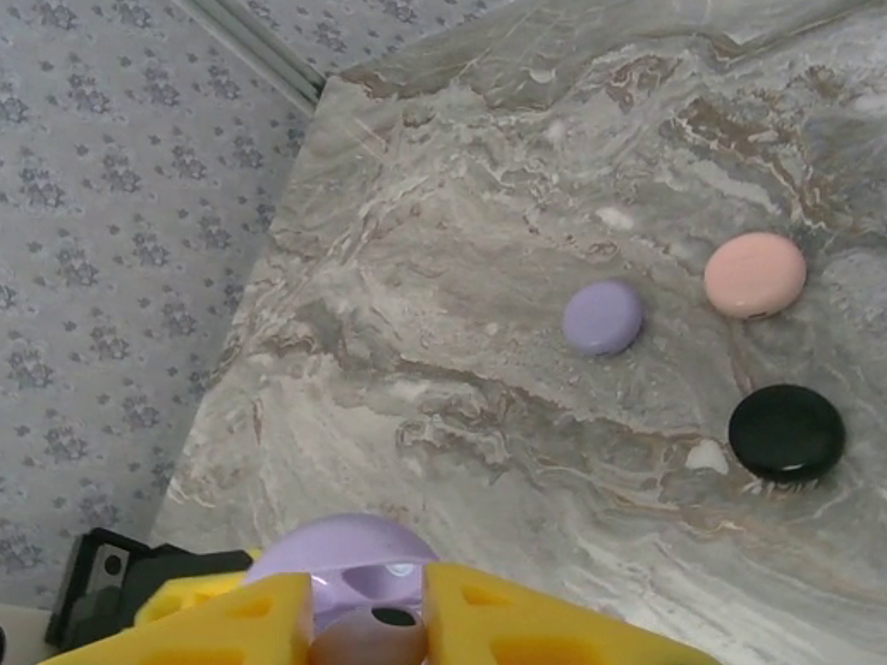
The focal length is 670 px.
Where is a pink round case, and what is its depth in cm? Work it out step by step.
Position in the image: (757, 272)
Edges: (755, 232), (755, 317)
Size in pixels = 317 − 232 = 85 px
Physical size ≈ 4.8 cm
Distance = focal length × physical size / size in pixels = 670 × 4.8 / 85 = 37.8 cm
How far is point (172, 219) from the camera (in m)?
0.778
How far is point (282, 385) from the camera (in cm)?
64.6
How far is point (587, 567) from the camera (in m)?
0.378
